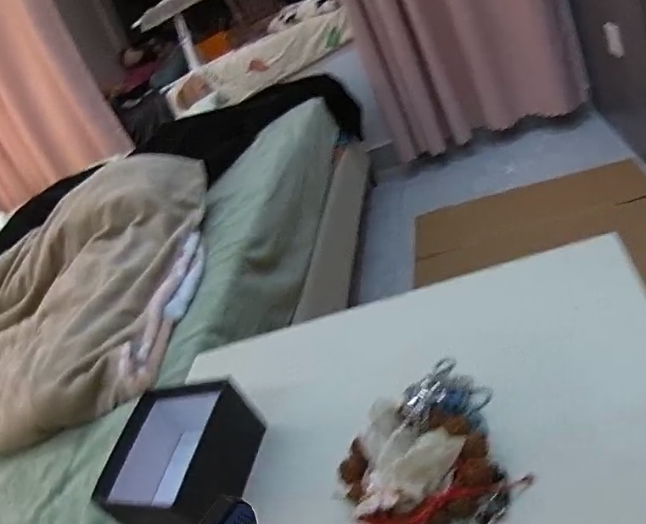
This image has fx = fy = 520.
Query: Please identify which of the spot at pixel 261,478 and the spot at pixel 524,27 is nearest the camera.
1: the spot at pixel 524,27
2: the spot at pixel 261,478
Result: 2
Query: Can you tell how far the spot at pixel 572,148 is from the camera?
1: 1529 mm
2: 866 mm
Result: 1
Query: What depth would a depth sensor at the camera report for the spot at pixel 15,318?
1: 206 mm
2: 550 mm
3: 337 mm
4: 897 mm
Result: 4
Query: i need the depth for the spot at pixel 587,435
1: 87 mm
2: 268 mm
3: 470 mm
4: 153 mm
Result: 2
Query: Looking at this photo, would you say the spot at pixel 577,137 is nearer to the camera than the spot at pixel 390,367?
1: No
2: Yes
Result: 1
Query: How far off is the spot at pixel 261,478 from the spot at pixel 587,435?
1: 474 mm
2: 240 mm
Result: 2
